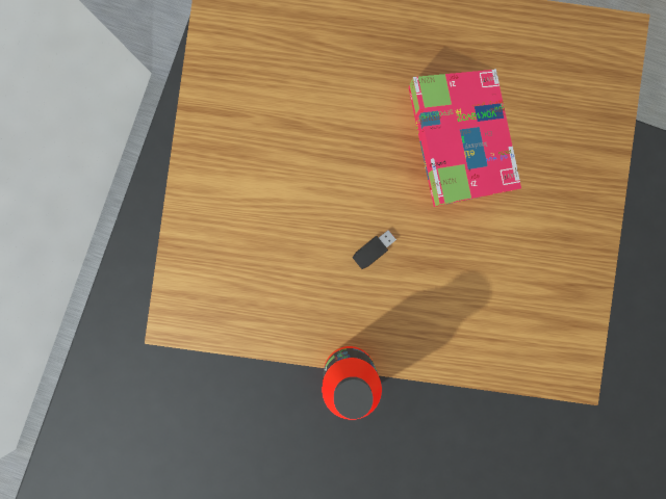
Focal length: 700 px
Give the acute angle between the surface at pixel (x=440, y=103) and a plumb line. approximately 65 deg
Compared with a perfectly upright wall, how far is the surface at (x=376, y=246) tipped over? approximately 88 deg
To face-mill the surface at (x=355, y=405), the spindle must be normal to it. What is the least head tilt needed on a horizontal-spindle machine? approximately 90 deg
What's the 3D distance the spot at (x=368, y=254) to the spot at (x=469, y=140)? approximately 13.8 cm
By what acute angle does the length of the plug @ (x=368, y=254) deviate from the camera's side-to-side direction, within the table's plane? approximately 39 deg
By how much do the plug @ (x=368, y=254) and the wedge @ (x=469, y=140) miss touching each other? approximately 4.7 cm
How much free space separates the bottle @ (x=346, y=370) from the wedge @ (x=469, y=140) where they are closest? approximately 15.0 cm
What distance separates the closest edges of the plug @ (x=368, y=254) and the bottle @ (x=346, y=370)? approximately 7.3 cm
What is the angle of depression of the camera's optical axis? approximately 89 deg
